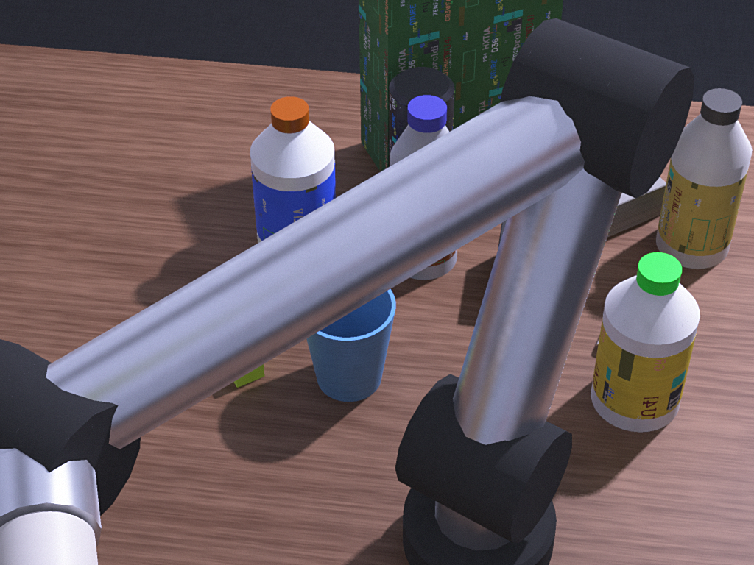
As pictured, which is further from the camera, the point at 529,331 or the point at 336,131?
the point at 336,131

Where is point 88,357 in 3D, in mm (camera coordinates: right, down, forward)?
(-158, 41, 788)

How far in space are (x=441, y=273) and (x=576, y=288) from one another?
1.101 feet

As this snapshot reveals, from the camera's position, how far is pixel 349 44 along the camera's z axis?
259.0 cm

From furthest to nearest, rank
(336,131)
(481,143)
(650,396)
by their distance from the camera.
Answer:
(336,131) → (650,396) → (481,143)

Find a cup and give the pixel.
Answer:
[354, 356]

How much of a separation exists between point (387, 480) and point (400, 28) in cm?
37.0

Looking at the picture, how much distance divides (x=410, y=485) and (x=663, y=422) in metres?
0.24

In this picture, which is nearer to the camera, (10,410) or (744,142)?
(10,410)

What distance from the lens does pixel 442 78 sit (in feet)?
3.83

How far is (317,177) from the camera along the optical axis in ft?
3.76

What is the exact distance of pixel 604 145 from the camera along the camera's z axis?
80.9 centimetres

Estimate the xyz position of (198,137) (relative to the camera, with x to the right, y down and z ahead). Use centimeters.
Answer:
(-16.4, -13.3, 132.6)

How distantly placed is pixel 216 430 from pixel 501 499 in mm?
274

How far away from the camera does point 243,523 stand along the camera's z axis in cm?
102.4

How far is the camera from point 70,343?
1146 mm

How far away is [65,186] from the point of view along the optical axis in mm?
1279

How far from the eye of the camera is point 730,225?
3.872 ft
